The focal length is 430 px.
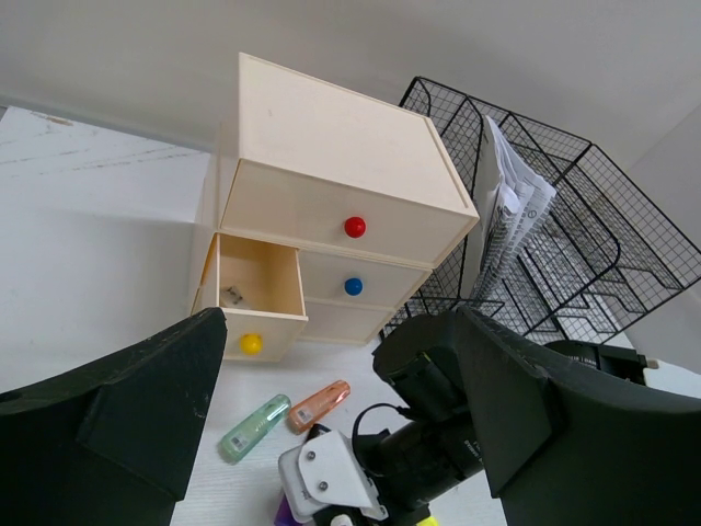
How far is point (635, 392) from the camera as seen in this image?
2.87 inches

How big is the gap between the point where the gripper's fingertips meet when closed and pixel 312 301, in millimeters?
319

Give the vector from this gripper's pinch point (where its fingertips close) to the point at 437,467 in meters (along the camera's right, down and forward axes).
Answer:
(0.063, 0.118, 0.139)

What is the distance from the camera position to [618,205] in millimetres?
933

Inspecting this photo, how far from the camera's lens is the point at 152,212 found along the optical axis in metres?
0.55

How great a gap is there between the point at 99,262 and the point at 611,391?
0.52 metres

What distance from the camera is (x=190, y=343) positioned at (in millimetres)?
120

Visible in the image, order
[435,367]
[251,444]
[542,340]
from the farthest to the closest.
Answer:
[542,340]
[251,444]
[435,367]

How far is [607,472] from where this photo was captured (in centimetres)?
6.1

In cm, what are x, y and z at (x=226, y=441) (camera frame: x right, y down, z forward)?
(-12.0, 16.2, 40.1)

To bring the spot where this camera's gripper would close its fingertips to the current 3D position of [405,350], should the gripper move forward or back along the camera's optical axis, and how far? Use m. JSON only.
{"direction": "forward", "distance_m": 0.144}

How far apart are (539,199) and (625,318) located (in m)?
0.54

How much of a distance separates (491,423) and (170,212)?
1.778 ft

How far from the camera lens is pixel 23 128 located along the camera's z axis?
0.55 meters

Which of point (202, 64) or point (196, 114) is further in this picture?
point (196, 114)

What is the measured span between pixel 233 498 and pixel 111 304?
235 millimetres

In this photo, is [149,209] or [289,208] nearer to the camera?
[289,208]

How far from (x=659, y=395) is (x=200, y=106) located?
690mm

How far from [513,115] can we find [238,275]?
526 millimetres

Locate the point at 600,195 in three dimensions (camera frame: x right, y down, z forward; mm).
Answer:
(542, -161, 932)

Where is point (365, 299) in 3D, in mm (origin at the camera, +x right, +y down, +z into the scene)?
(13, 34, 481)

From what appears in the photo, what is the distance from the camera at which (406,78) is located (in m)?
0.67

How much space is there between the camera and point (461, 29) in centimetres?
62.4

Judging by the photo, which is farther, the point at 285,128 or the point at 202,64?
the point at 202,64

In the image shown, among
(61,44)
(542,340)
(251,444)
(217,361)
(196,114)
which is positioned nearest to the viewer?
(217,361)

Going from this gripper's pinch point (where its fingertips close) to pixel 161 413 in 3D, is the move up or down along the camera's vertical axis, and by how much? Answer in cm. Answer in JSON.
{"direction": "down", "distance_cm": 1.8}

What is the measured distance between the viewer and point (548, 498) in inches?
3.11
